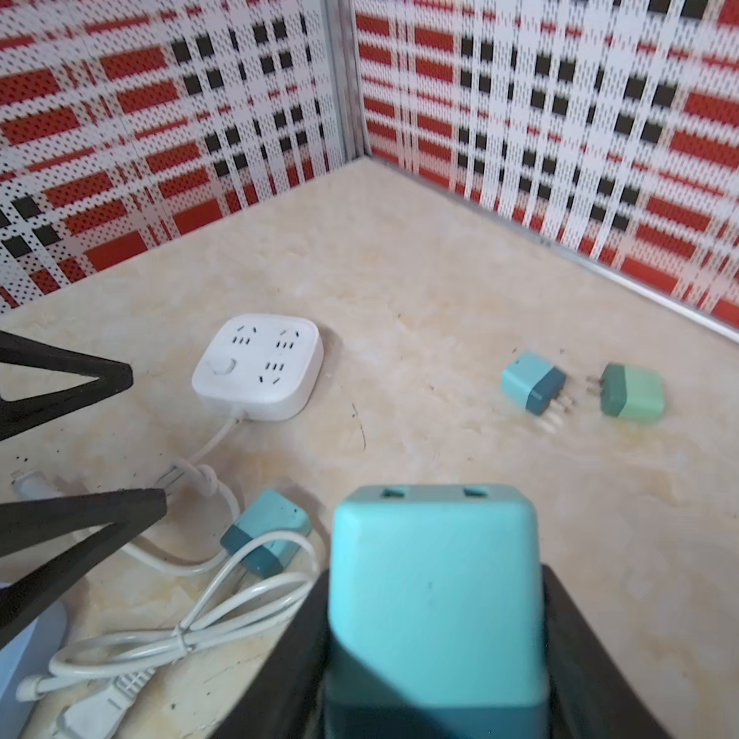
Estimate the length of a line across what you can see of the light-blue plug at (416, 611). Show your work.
Physical span ≈ 3.9 cm
Edges: (329, 611), (544, 611)
Span in the image = 544 - 329 = 215 px
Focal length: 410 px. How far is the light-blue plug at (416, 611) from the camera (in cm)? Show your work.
Depth = focal length × physical span / span in the image = 410 × 3.9 / 215 = 7.4 cm
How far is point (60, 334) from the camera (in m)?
0.432
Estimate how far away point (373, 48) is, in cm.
62.2
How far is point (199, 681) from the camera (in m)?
0.252
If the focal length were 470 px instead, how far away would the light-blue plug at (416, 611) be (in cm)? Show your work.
Depth = focal length × physical span / span in the image = 470 × 3.9 / 215 = 8.5 cm
